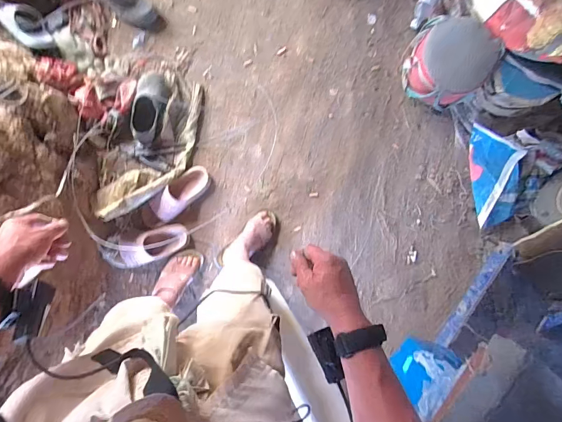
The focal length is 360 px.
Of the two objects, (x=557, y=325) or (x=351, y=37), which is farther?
(x=351, y=37)

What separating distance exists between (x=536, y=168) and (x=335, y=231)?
83.0 cm

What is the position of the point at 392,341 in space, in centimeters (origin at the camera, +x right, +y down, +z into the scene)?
(44.0, 51.4, 140.7)

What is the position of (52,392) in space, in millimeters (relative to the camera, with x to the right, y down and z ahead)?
(-274, 218, 421)

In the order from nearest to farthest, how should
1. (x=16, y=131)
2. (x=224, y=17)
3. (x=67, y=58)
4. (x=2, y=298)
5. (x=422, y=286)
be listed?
(x=2, y=298) → (x=16, y=131) → (x=67, y=58) → (x=224, y=17) → (x=422, y=286)

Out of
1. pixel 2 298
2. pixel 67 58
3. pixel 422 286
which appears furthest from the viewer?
pixel 422 286

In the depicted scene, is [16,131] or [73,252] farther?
[73,252]

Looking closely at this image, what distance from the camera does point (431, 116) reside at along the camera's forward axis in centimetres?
136.2

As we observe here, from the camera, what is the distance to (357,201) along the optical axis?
53.36 inches

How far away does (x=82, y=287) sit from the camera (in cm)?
110.0

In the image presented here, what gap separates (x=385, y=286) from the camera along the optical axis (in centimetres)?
142.4

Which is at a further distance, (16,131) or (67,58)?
(67,58)

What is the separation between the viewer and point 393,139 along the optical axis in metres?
1.367

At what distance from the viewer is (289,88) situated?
51.51 inches

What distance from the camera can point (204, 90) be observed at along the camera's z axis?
1.294 meters

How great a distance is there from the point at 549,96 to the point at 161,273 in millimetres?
1444

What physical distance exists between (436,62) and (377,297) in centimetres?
88.1

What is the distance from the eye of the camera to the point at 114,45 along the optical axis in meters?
1.259

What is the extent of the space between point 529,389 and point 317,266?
51.1cm

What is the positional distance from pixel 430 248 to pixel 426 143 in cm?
41.3

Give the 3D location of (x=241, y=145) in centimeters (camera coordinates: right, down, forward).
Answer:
(-14.3, -24.0, 129.6)

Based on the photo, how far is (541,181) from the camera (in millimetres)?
1406

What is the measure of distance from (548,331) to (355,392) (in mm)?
1016
